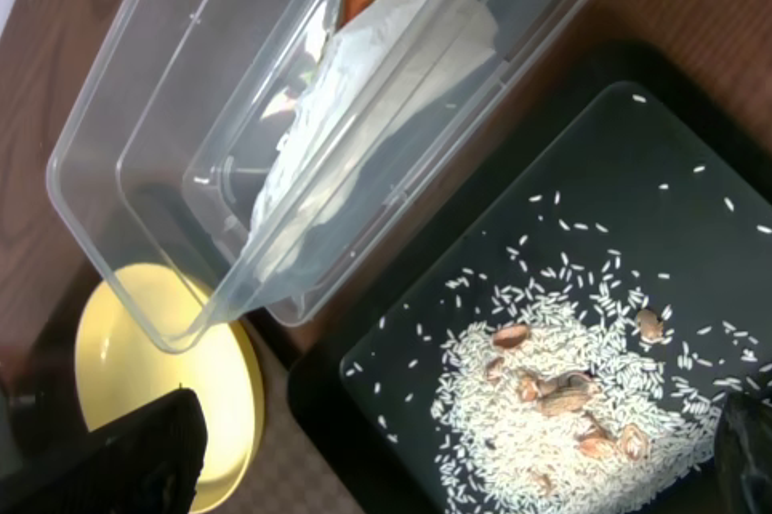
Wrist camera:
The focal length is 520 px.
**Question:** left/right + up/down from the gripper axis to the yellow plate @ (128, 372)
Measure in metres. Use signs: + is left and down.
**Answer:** [0.260, 0.190]

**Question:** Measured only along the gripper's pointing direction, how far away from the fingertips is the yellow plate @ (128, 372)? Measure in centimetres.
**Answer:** 25.8

